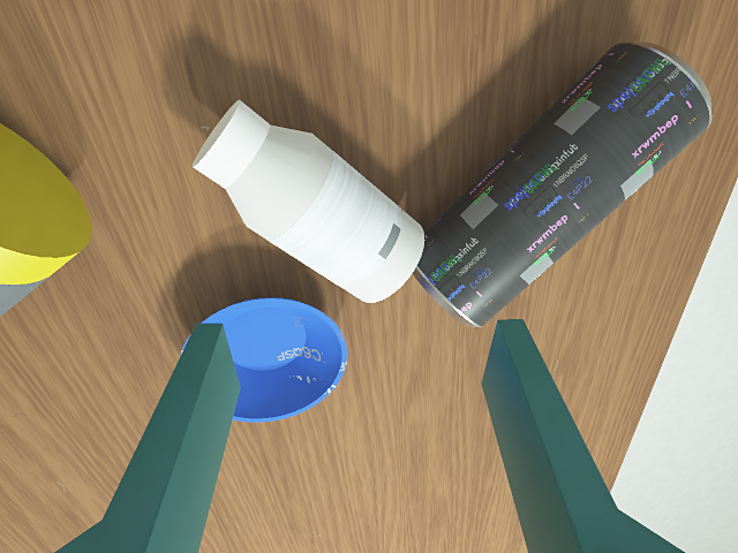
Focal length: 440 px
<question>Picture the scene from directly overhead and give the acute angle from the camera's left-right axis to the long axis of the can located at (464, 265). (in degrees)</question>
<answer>45</answer>
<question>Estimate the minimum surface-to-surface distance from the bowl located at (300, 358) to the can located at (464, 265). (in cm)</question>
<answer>5</answer>
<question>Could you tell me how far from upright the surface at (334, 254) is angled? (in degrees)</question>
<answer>76</answer>
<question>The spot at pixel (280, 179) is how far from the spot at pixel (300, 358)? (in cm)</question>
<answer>13</answer>
